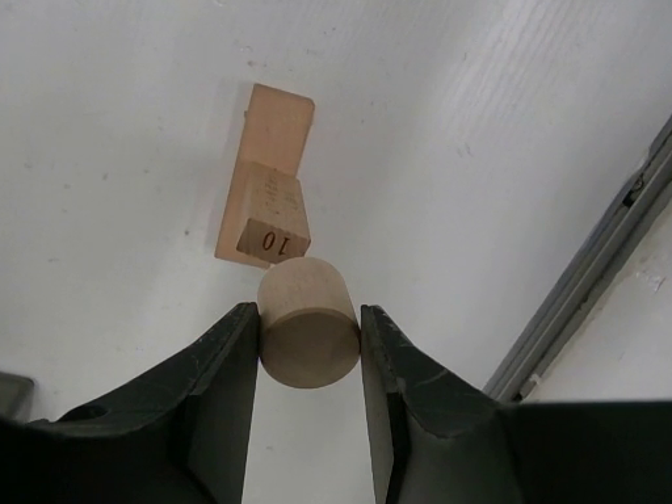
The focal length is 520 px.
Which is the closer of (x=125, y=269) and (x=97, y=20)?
(x=97, y=20)

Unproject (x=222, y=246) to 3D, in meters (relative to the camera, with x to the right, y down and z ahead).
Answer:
(-0.059, -0.003, 0.264)

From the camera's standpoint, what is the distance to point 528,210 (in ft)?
0.959

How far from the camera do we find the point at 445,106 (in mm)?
262

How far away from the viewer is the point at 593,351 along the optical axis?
0.339m

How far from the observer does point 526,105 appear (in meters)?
0.266

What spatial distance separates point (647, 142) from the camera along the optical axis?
284mm

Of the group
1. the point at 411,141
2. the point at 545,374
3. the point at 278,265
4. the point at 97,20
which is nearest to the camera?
the point at 278,265

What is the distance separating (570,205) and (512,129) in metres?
0.061

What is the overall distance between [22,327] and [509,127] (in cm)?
28.9

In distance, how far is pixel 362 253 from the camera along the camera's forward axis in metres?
0.291

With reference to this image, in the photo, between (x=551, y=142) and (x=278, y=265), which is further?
(x=551, y=142)

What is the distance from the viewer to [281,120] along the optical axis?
0.788 ft

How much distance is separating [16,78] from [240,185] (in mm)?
112

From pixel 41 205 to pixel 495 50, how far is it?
0.786ft

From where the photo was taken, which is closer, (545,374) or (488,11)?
(488,11)

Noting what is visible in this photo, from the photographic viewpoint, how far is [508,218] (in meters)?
0.293

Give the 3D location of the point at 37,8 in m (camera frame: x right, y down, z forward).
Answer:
(-0.130, -0.106, 0.220)

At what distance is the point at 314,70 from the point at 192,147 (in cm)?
7.1

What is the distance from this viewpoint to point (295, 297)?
0.463 ft

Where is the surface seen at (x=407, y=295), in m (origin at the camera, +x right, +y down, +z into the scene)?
(0.042, 0.026, 0.306)

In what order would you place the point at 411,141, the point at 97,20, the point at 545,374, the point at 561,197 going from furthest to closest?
1. the point at 545,374
2. the point at 561,197
3. the point at 411,141
4. the point at 97,20

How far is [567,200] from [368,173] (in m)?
0.118
